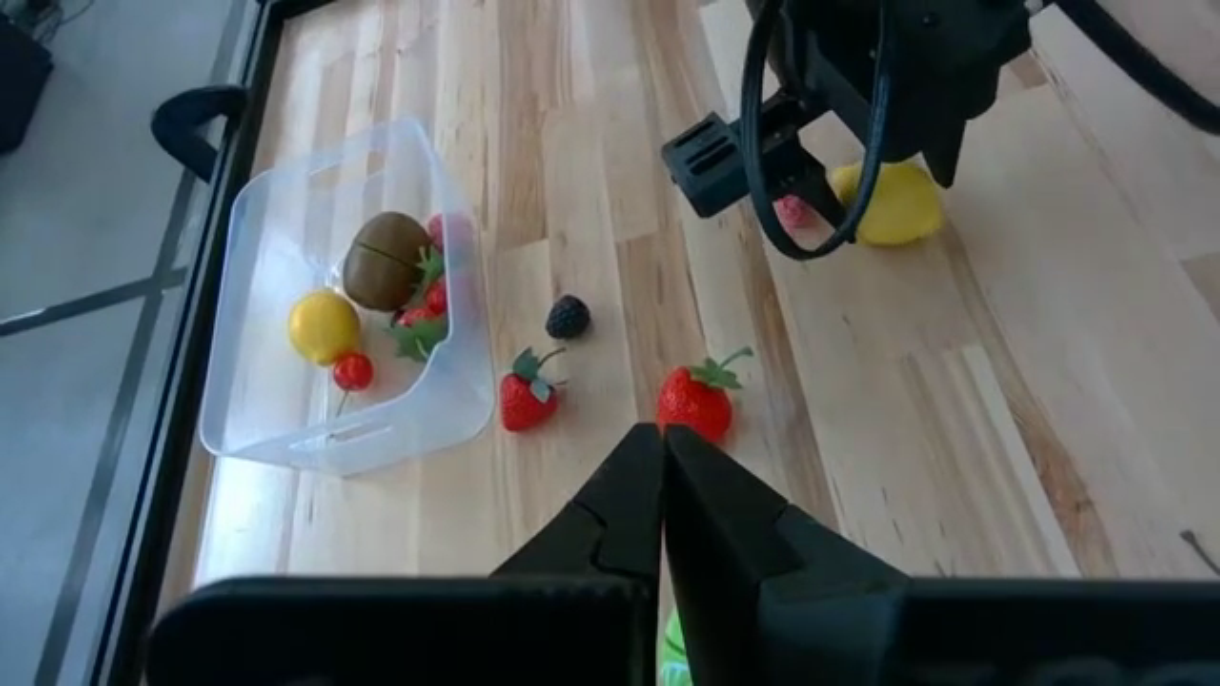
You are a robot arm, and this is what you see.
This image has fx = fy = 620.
Question: What is the position of the dark berry in cm, measured from the camera along the axes x right, y down, z forward?
Answer: (-2.7, -1.9, 34.9)

Question: Suppose the camera sits at the origin with axes x right, y down, z forward. Where, in cm, is the kiwi?
Answer: (-14.2, -5.6, 38.2)

